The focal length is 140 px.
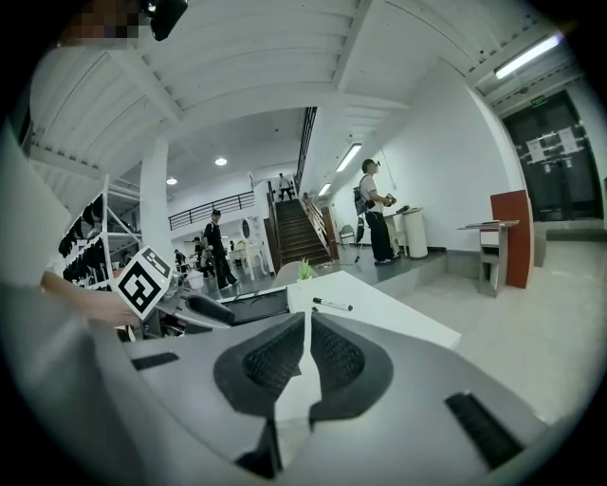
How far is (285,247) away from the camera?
4119mm

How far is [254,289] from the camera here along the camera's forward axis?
2.500 m

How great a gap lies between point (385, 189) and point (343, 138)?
1450 millimetres

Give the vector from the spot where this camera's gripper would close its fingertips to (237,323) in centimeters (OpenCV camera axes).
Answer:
(-15.5, 13.6, 18.5)

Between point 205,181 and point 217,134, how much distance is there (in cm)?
283.0

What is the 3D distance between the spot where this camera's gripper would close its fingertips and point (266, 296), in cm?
35.3

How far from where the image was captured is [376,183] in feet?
9.972

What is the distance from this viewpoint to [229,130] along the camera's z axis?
178.42 inches

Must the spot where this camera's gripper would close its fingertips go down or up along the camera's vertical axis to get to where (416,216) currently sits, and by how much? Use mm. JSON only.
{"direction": "up", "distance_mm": 446}

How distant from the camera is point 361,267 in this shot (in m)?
2.370

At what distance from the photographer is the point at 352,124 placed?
7.398ft

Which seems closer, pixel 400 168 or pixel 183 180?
pixel 400 168

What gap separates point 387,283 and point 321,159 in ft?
10.969

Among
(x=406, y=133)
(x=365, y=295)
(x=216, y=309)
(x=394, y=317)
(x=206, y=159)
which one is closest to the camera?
(x=216, y=309)

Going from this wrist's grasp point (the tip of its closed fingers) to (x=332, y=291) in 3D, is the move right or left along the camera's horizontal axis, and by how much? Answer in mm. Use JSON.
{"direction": "right", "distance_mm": 105}

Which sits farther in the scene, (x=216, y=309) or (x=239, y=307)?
(x=239, y=307)

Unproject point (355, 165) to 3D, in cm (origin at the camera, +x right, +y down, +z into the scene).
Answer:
(136.9, -216.3, 363.0)

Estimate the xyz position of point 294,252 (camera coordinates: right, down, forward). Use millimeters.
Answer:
(-326, 285, 3877)

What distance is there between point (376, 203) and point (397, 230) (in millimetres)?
913

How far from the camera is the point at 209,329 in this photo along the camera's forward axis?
0.174 meters

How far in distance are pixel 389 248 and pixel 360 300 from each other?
219.5 cm

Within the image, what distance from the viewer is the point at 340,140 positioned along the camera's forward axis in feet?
8.941

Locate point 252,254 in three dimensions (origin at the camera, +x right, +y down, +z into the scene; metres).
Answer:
(-1.319, 0.303, 3.384)

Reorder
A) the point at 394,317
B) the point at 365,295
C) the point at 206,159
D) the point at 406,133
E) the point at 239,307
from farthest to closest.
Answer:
the point at 206,159, the point at 406,133, the point at 365,295, the point at 239,307, the point at 394,317

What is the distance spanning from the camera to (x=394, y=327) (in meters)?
0.252

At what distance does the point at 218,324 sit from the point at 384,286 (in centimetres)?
180.2

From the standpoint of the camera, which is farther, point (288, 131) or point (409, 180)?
point (288, 131)
